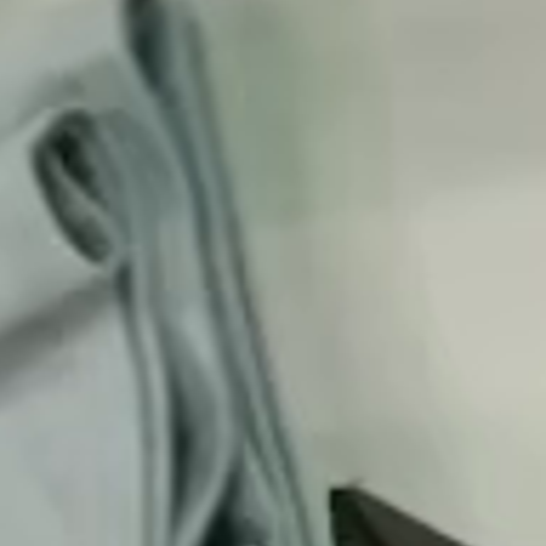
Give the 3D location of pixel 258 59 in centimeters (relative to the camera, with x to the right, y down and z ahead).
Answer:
(-0.3, -3.8, 23.7)

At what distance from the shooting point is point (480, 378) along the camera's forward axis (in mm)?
231

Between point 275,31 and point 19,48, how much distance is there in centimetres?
6.2

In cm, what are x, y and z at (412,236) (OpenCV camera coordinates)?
(2.4, -0.6, 23.1)

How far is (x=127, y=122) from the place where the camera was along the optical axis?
0.253m

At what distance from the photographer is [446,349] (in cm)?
23.3

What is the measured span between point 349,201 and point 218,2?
0.142 feet

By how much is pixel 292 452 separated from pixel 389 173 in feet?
0.204

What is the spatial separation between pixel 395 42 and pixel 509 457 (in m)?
0.074

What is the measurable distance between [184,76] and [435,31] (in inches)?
2.03

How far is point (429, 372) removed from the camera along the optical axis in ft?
0.776

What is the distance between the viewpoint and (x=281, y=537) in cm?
26.5

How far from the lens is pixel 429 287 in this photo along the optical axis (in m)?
0.232

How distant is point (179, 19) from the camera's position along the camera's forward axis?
244mm

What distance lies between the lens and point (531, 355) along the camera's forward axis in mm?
225

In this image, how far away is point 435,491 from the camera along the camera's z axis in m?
0.243

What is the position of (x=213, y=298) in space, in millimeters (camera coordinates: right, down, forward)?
(-12, 5, 259)

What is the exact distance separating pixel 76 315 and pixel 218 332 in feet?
0.122
